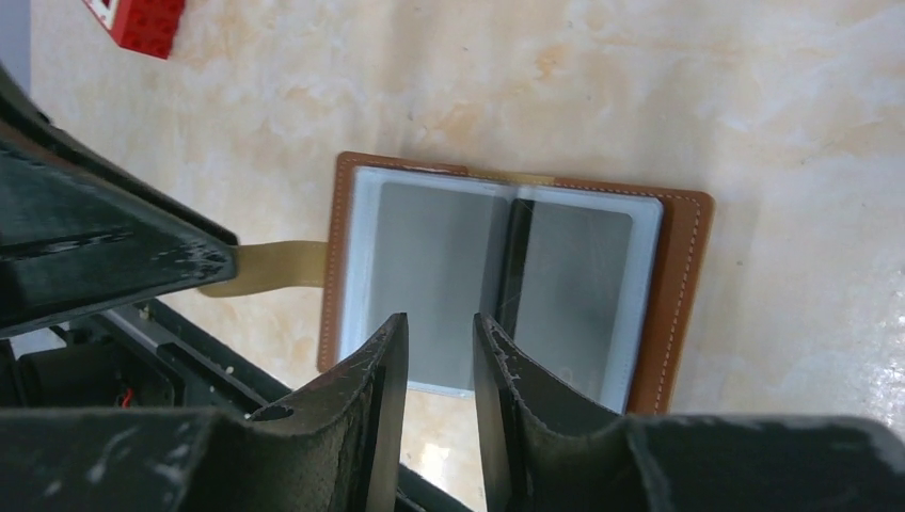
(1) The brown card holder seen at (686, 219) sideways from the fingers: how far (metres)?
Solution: 0.085 m right
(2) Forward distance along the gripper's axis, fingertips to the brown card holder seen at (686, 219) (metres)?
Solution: ~0.033 m
